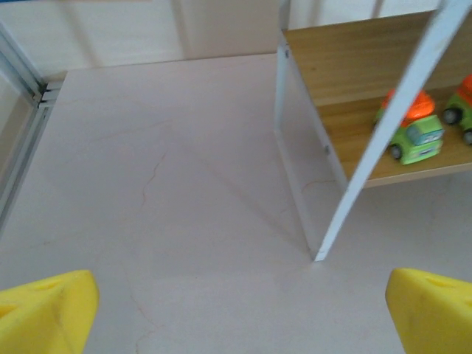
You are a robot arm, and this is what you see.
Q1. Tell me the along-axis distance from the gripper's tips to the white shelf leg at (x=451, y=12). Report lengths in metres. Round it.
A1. 0.05 metres.

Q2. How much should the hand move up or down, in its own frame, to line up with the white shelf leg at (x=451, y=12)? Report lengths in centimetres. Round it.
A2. 8 centimetres up.

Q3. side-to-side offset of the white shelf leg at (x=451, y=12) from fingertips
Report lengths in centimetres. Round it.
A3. 7 centimetres to the right.

